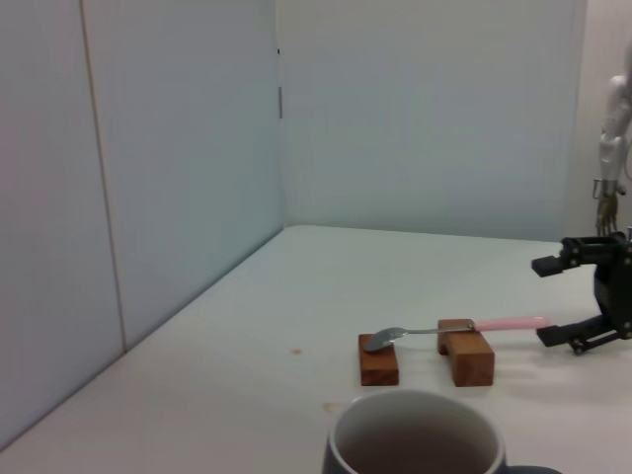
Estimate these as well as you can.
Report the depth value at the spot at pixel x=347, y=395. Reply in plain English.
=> The camera's distance to the spot at pixel x=347, y=395 comes out to 47.2 centimeters.
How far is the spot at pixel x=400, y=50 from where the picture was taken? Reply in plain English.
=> The distance between the lens and the spot at pixel x=400, y=50 is 80.9 centimeters.
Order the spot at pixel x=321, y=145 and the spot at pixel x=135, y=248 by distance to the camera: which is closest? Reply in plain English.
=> For the spot at pixel x=321, y=145 versus the spot at pixel x=135, y=248, closer to the camera is the spot at pixel x=135, y=248.
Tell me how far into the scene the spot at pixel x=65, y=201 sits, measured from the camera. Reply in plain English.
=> From the viewpoint of this photo, the spot at pixel x=65, y=201 is 46.8 centimeters away.
